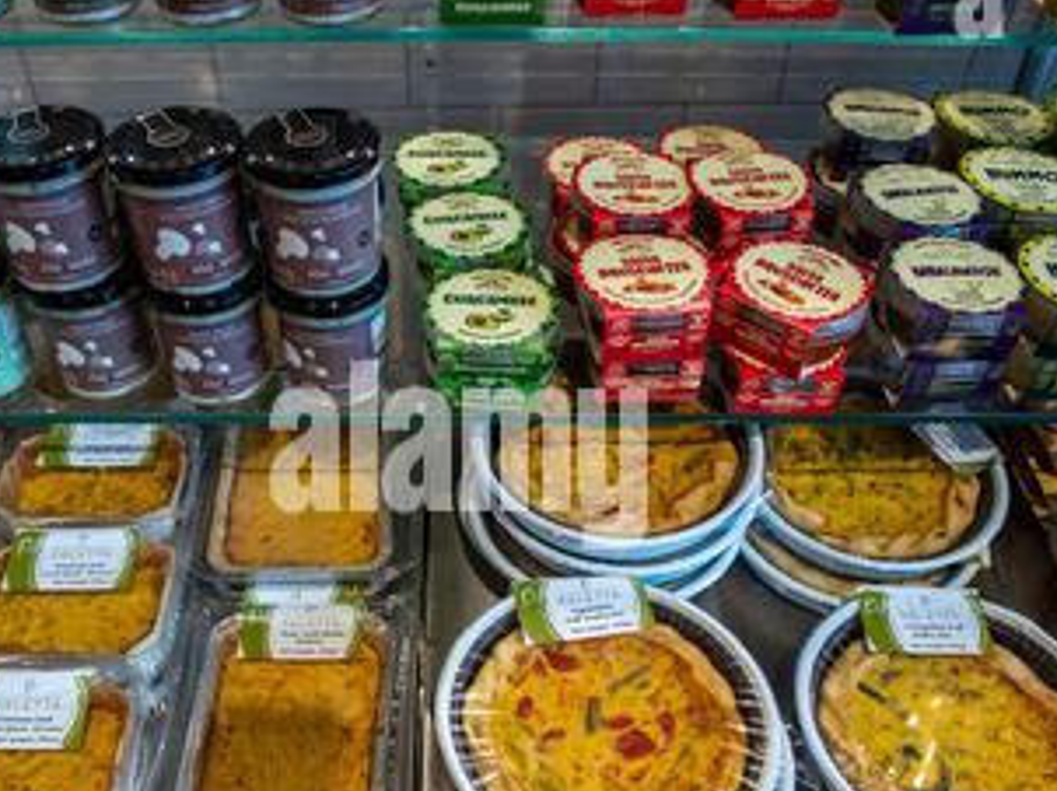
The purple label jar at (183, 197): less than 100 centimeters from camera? Yes.
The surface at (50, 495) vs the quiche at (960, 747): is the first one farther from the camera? Yes.
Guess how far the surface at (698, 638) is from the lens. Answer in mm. Depth: 1011 millimeters.
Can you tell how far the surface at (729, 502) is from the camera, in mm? Looks like 1033 millimeters.
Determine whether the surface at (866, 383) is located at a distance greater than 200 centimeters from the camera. No.
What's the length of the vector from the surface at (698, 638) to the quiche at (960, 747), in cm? Estimated: 18.8 centimeters.
